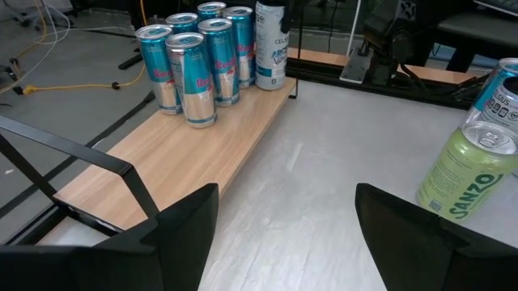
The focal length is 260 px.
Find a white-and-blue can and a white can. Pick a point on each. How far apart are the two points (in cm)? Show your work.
White-and-blue can: at (151, 35), depth ≈ 36.2 cm
White can: at (272, 40), depth ≈ 42.3 cm
Offset across the image ≈ 17.1 cm
Depth offset = 42.3 − 36.2 = 6.1 cm
Straight-line distance = √(offset across the image² + depth offset²) = √(17.1² + 6.1²) = 18.2 cm
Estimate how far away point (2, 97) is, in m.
2.285
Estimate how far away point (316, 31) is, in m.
3.499
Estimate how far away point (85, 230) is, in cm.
33.6
